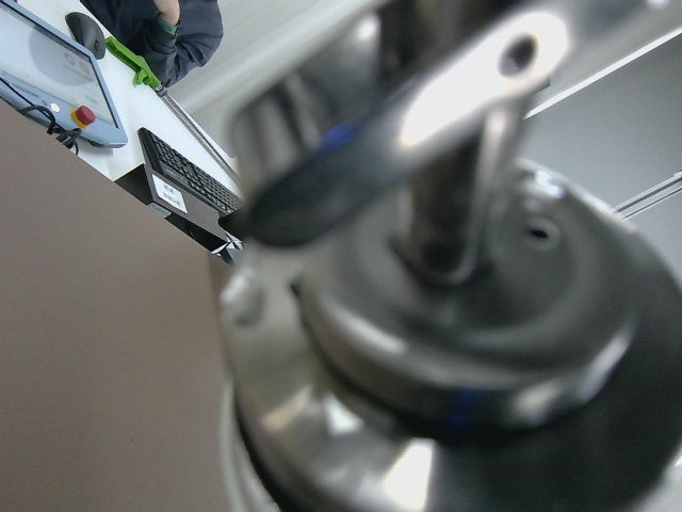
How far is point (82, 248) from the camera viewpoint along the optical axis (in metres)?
0.521

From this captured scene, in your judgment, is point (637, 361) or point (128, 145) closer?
point (637, 361)

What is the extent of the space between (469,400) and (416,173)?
5.1 cm

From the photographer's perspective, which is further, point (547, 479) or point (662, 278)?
point (662, 278)

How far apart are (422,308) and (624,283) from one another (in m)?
0.055

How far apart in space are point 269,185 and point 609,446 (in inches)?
3.64

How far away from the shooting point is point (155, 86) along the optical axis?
1.240 m

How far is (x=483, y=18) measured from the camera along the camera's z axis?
84 mm

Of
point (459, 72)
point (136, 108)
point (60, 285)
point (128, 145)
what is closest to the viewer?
point (459, 72)

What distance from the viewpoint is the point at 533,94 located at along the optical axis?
93 mm

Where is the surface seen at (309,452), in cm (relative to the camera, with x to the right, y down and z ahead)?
(-0.7, 4.4, 11.0)

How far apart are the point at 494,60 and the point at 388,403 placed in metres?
0.076

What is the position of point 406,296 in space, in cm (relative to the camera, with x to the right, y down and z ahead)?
(1.6, 1.1, 12.6)

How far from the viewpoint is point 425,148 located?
0.094 metres

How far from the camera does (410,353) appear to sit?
114mm

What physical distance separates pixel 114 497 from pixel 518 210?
411 mm

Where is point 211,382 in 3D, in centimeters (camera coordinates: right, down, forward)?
(-16.5, 16.2, 62.3)

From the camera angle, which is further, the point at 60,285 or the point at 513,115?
the point at 60,285

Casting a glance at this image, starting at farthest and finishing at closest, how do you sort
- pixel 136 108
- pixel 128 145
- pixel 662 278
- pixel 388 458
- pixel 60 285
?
pixel 136 108, pixel 128 145, pixel 60 285, pixel 662 278, pixel 388 458

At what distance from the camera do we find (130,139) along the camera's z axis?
3.200 ft

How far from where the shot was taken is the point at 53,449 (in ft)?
1.229

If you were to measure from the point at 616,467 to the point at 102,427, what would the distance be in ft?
1.420

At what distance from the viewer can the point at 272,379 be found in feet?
0.395
